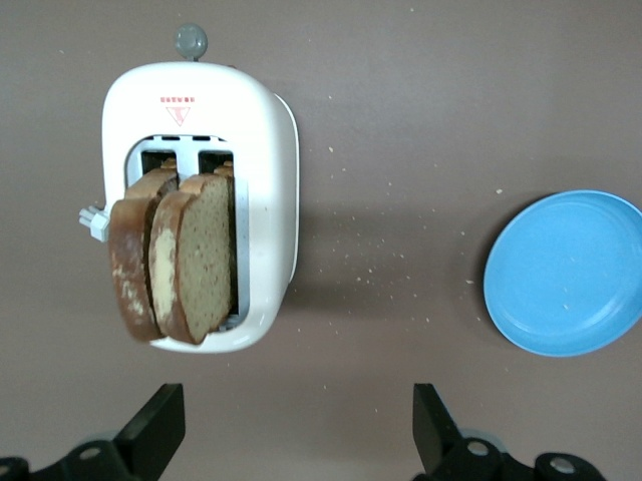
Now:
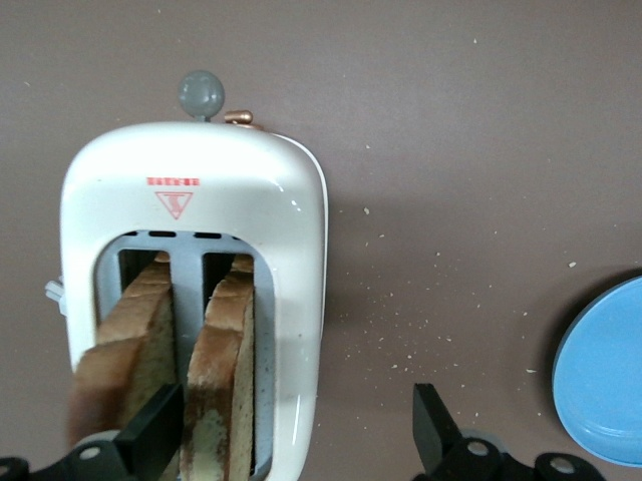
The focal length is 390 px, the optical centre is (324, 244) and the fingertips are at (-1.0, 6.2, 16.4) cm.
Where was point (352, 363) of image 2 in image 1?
[324, 277]
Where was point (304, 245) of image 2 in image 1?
[266, 143]
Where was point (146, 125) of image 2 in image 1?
[156, 64]
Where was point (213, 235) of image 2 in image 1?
[205, 138]
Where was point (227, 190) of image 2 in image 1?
[212, 104]
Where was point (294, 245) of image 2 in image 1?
[259, 143]
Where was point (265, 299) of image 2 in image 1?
[241, 183]
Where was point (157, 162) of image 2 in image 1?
[166, 87]
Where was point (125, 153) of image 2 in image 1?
[144, 81]
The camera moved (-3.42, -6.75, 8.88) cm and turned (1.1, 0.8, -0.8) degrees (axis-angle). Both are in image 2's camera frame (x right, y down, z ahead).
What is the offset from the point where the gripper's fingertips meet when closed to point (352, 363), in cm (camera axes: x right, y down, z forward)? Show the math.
In image 1: (324, 277)
Lens distortion: small
Without the rotation = (324, 277) rotated by (-1.1, -0.8, 0.8) degrees = (318, 285)
Shift in y = 285 - 363 = -78 px
Pixels from centre = 285 - 244 = 41 px
Depth = (focal length * move down - pixels from centre * move ahead) / shift = (390 * (-6.75) - 41 * 8.88) / (-78) = (-2632.5 - 364.08) / (-78) = -2996.58 / (-78) = 38.4 cm
Right of the camera = (x - centre x) * depth / focal length = (352 - 324) * 38.4 / 390 = 2.8 cm
Down from the camera = (y - centre y) * depth / focal length = (363 - 244) * 38.4 / 390 = 11.7 cm
From the fingertips = (right, down, depth) - fingertips = (2.8, 11.7, 38.4) - (-1.0, 6.2, 16.4) = (3.8, 5.5, 22.0) cm
Between the fingers? no
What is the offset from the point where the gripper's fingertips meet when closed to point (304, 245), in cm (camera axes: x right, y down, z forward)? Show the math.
In image 1: (266, 143)
Lens distortion: small
Without the rotation = (266, 143) rotated by (-1.1, -0.8, 0.8) degrees = (262, 150)
Shift in y = 150 - 245 = -95 px
Pixels from centre = 150 - 244 = -94 px
Depth = (focal length * move down - pixels from centre * move ahead) / shift = (390 * (-6.75) - (-94) * 8.88) / (-95) = (-2632.5 - (-834.72)) / (-95) = -1797.78 / (-95) = 18.9 cm
Right of the camera = (x - centre x) * depth / focal length = (304 - 324) * 18.9 / 390 = -1.0 cm
Down from the camera = (y - centre y) * depth / focal length = (245 - 244) * 18.9 / 390 = 0.0 cm
From the fingertips = (right, down, depth) - fingertips = (-1.0, 0.0, 18.9) - (-1.0, 6.2, 16.4) = (0.0, -6.2, 2.5) cm
Between the fingers? no
